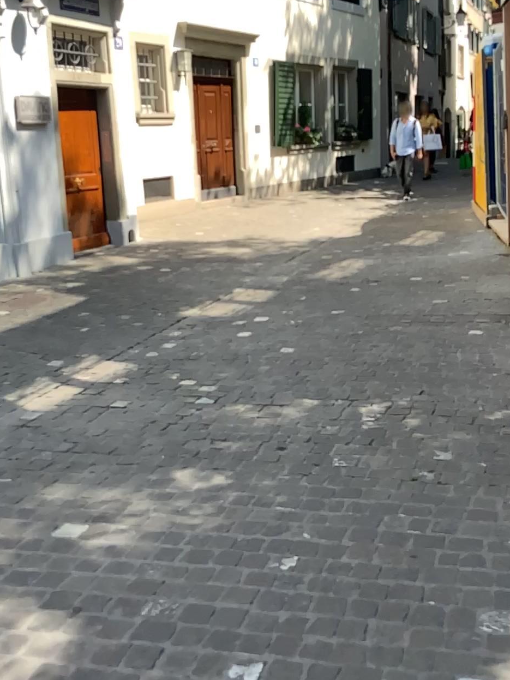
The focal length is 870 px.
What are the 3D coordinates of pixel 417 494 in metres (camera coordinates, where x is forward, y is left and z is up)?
(3.25, -0.60, -0.57)

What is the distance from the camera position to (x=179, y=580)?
110 inches

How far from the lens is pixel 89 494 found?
3509mm

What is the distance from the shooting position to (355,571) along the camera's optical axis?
274 centimetres

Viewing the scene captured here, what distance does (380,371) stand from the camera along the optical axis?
4828 mm

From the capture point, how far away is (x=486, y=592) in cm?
255

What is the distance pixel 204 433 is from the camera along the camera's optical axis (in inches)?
162

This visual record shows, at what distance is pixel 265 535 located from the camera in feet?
9.96

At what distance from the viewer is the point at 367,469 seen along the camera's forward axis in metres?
3.52

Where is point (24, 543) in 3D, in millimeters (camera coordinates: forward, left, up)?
(3140, 808, -712)

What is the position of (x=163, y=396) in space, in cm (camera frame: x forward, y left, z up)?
(469, 49, -30)

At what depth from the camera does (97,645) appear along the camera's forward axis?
8.15ft
